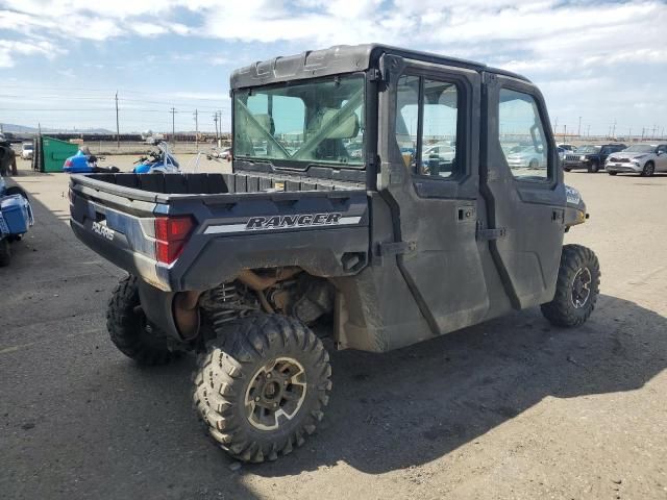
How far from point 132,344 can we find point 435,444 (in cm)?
234

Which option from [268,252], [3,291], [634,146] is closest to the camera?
[268,252]

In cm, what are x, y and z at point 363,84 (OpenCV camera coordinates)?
(18, -102, 343)

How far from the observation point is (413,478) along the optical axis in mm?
3051

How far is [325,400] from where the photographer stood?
3396 mm

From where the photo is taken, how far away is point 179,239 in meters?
2.73

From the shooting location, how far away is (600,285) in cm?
691

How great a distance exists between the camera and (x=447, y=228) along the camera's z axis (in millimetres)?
3838

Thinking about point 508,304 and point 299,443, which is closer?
point 299,443

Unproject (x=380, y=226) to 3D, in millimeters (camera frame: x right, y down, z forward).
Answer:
(295, -146, 3471)

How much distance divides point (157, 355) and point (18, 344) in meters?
1.36

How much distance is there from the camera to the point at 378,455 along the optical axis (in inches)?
128

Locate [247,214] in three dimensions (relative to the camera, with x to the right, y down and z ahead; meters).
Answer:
(-0.45, -0.19, 2.90)

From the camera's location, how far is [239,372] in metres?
3.02

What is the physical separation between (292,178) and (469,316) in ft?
5.43

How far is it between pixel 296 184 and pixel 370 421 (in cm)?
170

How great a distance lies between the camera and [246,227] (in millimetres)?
2900

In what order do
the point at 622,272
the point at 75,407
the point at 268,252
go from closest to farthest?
the point at 268,252 < the point at 75,407 < the point at 622,272

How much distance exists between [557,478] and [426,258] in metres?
1.50

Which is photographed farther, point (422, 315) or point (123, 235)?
point (422, 315)

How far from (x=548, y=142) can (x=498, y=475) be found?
287 centimetres

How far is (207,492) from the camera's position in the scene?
2896mm
